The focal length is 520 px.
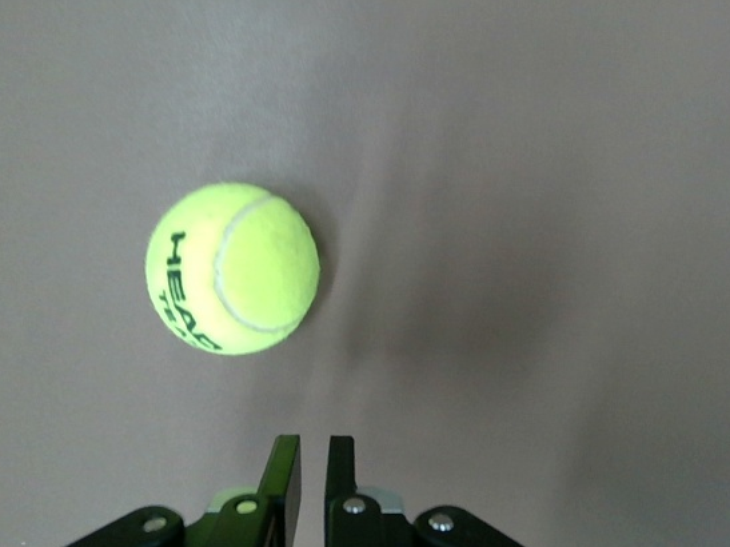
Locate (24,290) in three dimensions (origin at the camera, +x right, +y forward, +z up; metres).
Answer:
(-0.153, 0.226, -0.008)

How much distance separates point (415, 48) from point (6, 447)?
0.262m

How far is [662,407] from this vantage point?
25.7cm

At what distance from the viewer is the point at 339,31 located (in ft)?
0.730

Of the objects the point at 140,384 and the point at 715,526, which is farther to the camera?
the point at 715,526

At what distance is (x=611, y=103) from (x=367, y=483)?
0.211m

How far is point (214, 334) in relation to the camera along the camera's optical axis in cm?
18.2

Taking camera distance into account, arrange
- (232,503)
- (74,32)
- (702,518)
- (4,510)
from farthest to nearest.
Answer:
(702,518)
(4,510)
(74,32)
(232,503)

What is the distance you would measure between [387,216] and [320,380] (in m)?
0.082

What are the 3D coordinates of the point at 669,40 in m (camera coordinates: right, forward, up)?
(0.136, 0.234, 0.105)

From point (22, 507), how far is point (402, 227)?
0.224 m

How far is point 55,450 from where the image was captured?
0.776 ft

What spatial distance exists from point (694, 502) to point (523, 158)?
0.194 m

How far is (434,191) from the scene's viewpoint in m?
0.235

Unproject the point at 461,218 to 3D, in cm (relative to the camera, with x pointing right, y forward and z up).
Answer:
(4.4, 23.7, 2.5)

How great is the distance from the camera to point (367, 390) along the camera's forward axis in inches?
9.63

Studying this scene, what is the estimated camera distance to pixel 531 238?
0.241 m

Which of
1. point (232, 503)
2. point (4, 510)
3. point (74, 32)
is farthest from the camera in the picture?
point (4, 510)

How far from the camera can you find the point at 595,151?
0.238 meters

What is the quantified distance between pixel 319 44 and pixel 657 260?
18.5 centimetres

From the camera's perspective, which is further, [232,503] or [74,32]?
[74,32]

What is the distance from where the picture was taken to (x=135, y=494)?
24.2 cm

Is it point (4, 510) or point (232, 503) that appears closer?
point (232, 503)
